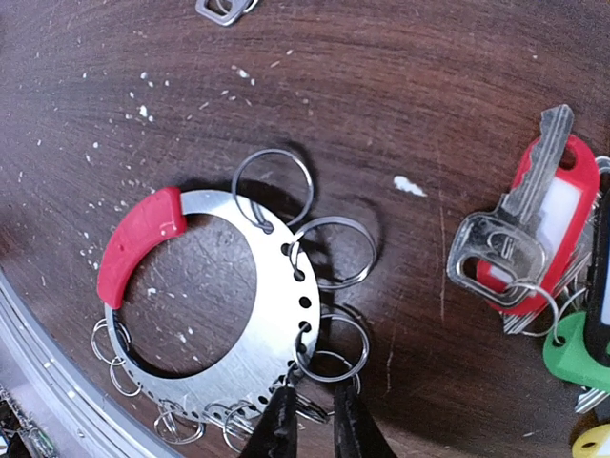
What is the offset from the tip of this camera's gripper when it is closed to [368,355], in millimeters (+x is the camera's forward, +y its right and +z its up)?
(1, 16, 15)

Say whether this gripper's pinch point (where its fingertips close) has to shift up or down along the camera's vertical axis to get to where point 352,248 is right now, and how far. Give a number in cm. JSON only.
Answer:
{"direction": "up", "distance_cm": 4.9}

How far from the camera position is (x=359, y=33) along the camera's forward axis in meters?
0.079

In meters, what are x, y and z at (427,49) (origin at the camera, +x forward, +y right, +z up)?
(0.073, 0.031, 0.047)

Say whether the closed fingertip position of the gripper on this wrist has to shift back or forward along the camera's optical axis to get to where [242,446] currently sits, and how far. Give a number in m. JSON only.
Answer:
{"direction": "forward", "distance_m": 0.033}

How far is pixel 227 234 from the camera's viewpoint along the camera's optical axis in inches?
4.16

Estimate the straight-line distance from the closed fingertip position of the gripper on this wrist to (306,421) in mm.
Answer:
25

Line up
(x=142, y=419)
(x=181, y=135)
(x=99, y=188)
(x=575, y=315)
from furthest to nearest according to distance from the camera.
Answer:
(x=142, y=419)
(x=99, y=188)
(x=181, y=135)
(x=575, y=315)

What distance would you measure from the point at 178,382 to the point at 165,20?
155 mm

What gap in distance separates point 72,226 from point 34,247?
0.266 ft

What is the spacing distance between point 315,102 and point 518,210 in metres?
0.061

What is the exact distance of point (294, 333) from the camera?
0.325ft

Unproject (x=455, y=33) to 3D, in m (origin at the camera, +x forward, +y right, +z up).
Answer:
(0.069, 0.038, 0.051)

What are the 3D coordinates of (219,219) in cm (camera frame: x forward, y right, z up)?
(10.6, -3.0, 0.2)

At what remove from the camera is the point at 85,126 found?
0.131m

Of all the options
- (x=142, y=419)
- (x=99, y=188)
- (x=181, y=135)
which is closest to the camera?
(x=181, y=135)

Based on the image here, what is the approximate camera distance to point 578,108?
0.060 metres

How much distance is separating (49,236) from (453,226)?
8.93 inches

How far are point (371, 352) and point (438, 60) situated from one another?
0.086 m

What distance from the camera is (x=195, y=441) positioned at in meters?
0.141

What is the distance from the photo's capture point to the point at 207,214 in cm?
10.8

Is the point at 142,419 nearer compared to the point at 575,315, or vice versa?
the point at 575,315

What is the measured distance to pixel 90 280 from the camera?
5.89 inches

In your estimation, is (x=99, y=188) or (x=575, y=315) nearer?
(x=575, y=315)

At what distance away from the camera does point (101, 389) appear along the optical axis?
6.93 inches

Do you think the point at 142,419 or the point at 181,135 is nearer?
the point at 181,135

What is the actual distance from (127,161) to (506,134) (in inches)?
5.41
